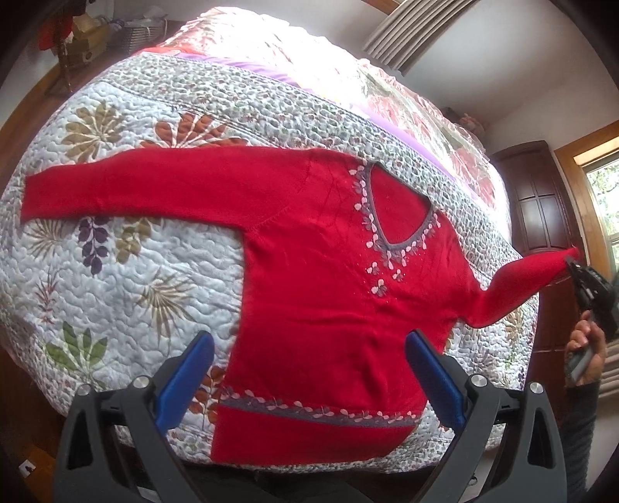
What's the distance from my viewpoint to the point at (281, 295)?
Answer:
approximately 33.1 cm
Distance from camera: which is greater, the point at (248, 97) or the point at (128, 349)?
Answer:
the point at (248, 97)
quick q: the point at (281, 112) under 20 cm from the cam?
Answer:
no
